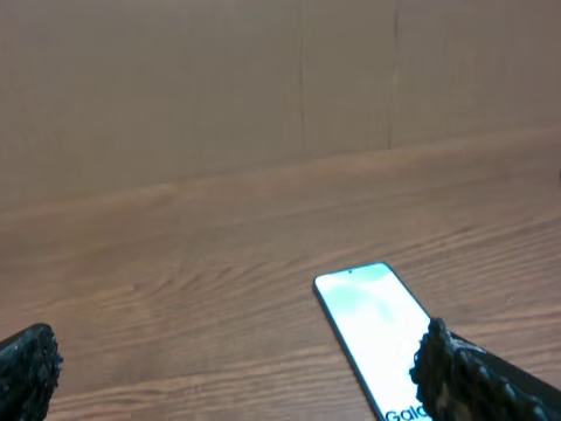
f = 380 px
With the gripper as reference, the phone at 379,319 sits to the right.
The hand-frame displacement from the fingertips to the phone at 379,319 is 11.1 cm to the right, 14.3 cm down and 16.8 cm forward.
